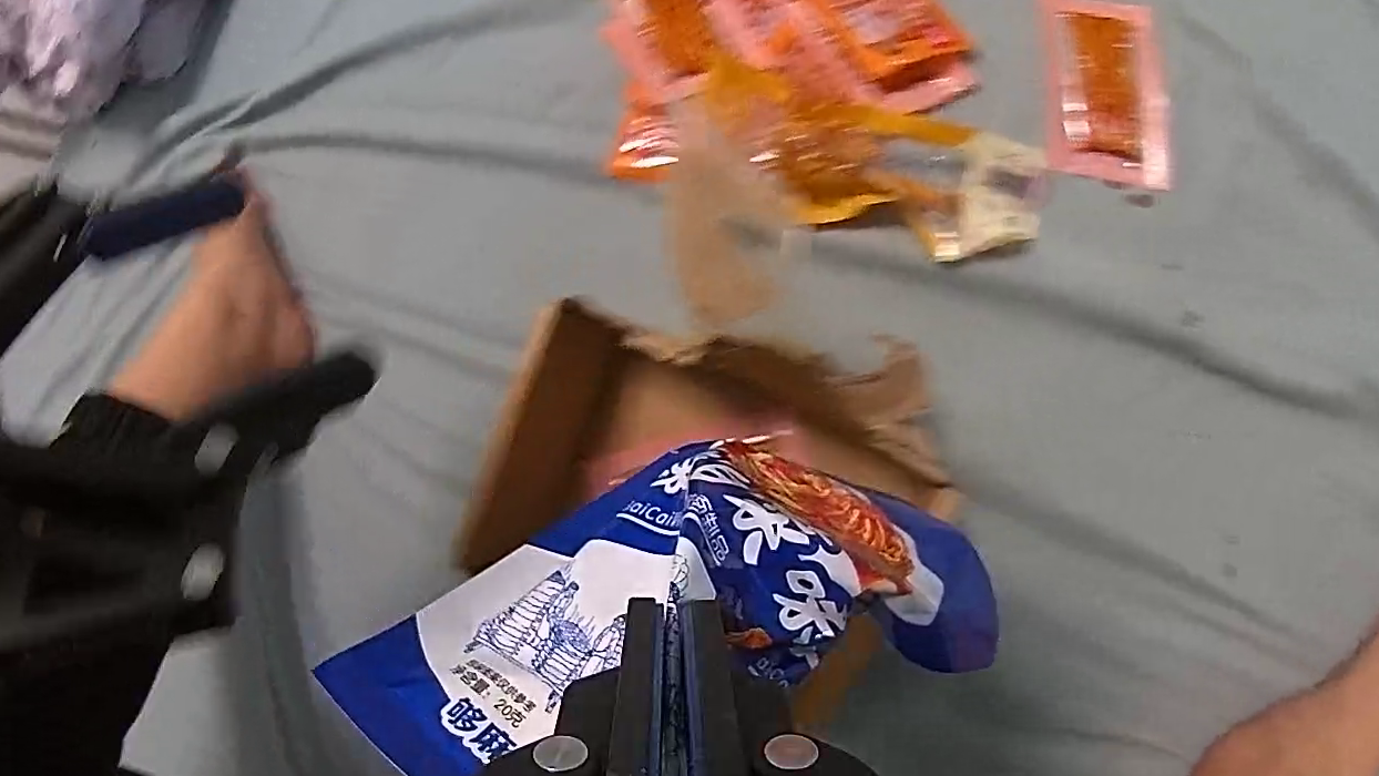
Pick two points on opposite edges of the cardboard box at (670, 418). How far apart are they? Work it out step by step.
Physical size ≈ 15.7 cm
Edge pixels: (492, 439), (925, 389)
Size in the image = √((925 - 492)² + (439 - 389)²) = 436 px
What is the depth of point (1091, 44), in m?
0.21
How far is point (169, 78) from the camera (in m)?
0.47
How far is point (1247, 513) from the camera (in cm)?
18.5
